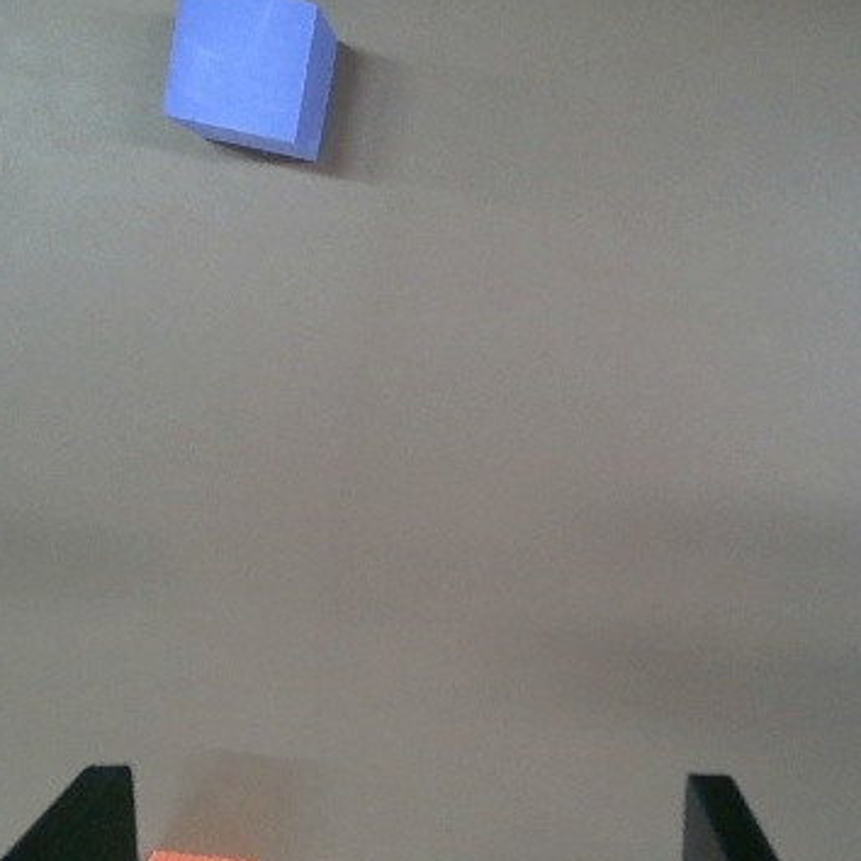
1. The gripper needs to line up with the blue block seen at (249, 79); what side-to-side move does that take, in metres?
0.087 metres to the left.
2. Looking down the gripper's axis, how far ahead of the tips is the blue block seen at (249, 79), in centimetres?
26.7 centimetres.
